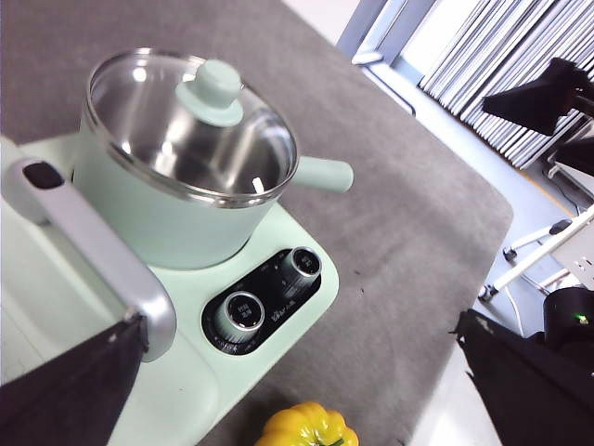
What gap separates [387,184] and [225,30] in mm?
393

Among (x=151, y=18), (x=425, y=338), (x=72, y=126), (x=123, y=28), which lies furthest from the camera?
(x=151, y=18)

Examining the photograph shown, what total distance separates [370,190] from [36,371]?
0.576 meters

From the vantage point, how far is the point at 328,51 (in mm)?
907

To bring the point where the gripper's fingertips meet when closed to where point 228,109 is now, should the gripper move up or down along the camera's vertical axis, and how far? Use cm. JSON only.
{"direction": "up", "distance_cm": 11.0}

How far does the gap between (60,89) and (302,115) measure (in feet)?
1.122

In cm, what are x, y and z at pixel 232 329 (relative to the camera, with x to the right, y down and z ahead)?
(-5.1, 7.6, 30.2)

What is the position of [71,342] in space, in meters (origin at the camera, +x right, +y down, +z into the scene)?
(-0.128, 0.065, 0.232)

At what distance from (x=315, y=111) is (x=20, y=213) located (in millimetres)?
523

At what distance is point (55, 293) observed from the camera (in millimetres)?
244

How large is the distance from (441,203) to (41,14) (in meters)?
0.637

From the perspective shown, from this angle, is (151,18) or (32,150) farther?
(151,18)

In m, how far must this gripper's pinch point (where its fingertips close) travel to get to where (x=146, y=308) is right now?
0.135

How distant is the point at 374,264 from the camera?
533 mm

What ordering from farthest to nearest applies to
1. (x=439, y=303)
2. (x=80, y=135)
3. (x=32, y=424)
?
(x=439, y=303)
(x=80, y=135)
(x=32, y=424)

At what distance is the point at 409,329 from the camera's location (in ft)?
1.608

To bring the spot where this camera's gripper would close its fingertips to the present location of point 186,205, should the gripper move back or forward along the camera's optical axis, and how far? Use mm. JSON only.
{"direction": "forward", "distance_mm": 151}

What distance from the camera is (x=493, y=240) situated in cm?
72.0

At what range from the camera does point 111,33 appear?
577 millimetres

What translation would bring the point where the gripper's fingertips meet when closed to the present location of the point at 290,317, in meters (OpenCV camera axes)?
(-0.013, 0.048, 0.226)

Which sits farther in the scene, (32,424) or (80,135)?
(80,135)

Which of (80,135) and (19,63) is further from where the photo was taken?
(19,63)

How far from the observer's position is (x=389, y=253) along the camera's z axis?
0.562 metres

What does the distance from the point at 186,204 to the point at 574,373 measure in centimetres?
23.3

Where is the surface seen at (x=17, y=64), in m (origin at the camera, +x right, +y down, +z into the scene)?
(-0.313, -0.173, 0.460)

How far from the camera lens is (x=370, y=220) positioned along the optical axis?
0.589 meters

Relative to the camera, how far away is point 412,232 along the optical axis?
61.9 cm
